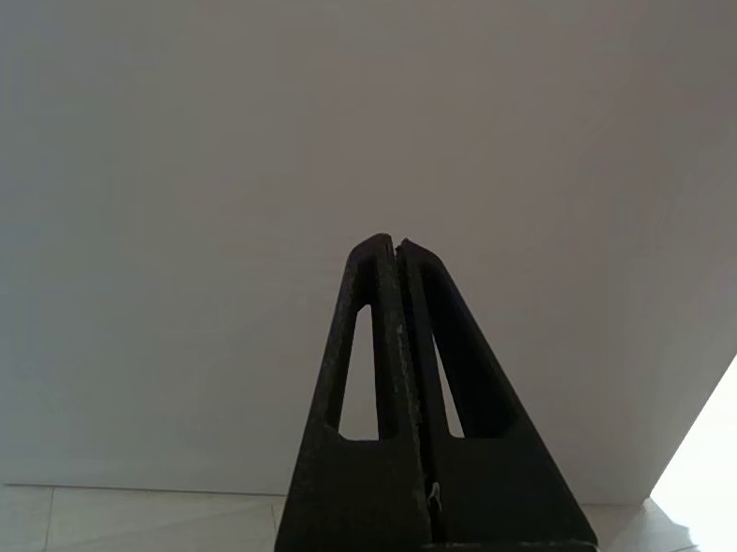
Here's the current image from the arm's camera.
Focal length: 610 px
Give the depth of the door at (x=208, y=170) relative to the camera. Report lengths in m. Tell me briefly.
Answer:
Measured from the camera, the door at (x=208, y=170) is 0.528 m away.
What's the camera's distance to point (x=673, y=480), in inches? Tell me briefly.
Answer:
Point (x=673, y=480) is at a depth of 36.4 in.
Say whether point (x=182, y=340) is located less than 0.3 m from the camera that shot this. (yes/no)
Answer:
no
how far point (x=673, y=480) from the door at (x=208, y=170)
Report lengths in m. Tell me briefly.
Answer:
The door at (x=208, y=170) lies at a distance from point (x=673, y=480) of about 0.823 m.
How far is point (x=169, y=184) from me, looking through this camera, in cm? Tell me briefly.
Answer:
The estimated depth of point (x=169, y=184) from the camera is 53.6 cm.
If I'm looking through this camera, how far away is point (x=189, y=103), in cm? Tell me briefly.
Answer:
In camera coordinates, point (x=189, y=103) has a depth of 48.8 cm.
